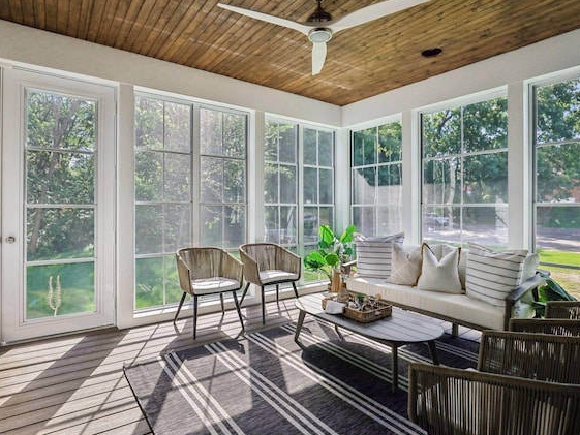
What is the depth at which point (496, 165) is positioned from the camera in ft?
13.6

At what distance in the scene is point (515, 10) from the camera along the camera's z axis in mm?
3070

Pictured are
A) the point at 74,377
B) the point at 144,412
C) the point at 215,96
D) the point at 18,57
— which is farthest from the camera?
the point at 215,96

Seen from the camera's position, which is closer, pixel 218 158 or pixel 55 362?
pixel 55 362

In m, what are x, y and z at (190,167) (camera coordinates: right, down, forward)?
(-1.27, -0.64, 4.42)

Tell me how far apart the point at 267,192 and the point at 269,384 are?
9.89 ft

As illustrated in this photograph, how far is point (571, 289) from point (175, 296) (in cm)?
436

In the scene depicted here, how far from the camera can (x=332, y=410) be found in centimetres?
230

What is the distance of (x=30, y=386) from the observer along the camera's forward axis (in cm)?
256

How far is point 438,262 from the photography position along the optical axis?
12.3 feet

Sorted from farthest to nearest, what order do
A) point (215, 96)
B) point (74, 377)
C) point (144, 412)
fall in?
point (215, 96)
point (74, 377)
point (144, 412)

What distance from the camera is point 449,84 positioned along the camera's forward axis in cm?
447

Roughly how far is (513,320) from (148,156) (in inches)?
152

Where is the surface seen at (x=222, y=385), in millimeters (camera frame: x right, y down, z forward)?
(-508, 1266, 2608)

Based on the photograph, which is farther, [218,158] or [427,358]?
[218,158]

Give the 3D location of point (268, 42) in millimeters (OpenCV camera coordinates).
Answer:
(-231, -1831, 3639)

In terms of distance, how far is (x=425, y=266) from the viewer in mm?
3785

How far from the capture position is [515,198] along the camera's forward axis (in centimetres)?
389

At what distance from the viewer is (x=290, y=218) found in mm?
5444

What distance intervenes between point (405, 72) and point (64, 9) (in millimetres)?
3775

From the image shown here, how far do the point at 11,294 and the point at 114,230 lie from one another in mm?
1095

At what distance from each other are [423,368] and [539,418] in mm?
386

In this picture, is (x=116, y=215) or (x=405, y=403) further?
(x=116, y=215)
